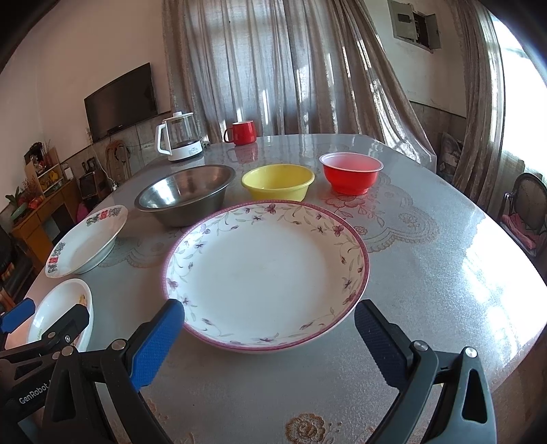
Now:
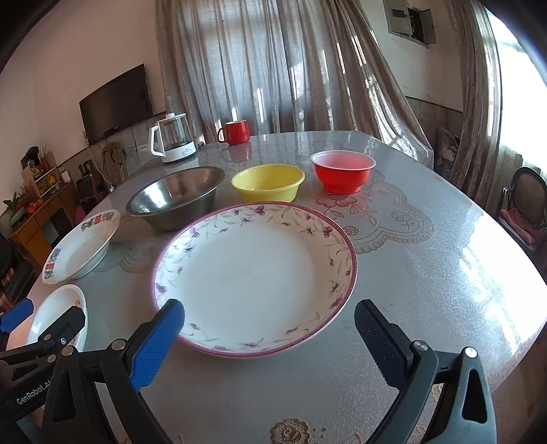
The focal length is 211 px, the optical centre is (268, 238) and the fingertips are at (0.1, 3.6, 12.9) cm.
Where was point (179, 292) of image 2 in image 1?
[190, 288]
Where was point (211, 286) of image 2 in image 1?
[223, 281]
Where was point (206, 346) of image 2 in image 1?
[221, 341]
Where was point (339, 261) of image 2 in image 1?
[351, 259]
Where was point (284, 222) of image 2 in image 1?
[295, 221]
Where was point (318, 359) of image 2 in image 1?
[333, 354]
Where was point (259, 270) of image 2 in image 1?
[272, 267]
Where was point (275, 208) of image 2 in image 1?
[286, 207]
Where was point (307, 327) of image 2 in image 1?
[322, 322]
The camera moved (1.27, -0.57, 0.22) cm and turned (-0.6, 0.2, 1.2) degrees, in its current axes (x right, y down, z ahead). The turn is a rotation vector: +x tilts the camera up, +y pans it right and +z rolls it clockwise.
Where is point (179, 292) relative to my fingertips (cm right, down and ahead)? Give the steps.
In image 1: (190, 288)
Lens distortion: too large to triangulate
Depth by eye ≈ 19.2 cm
Right of the camera ≈ -9.0 cm
Down from the camera ≈ 5.4 cm
Offset = (right, down, depth) - fingertips = (-9.0, 5.4, 19.2) - (0.1, 3.6, 12.9) = (-9.1, 1.8, 6.3) cm
Between the fingers? no
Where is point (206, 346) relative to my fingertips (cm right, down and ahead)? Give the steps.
In image 1: (221, 341)
Lens distortion: too large to triangulate
Depth by eye ≈ 13.2 cm
Right of the camera ≈ -4.5 cm
Down from the camera ≈ 7.8 cm
Offset = (right, down, depth) - fingertips = (-4.5, 7.8, 13.2) - (0.1, 3.6, 12.9) = (-4.6, 4.2, 0.3) cm
Between the fingers? no
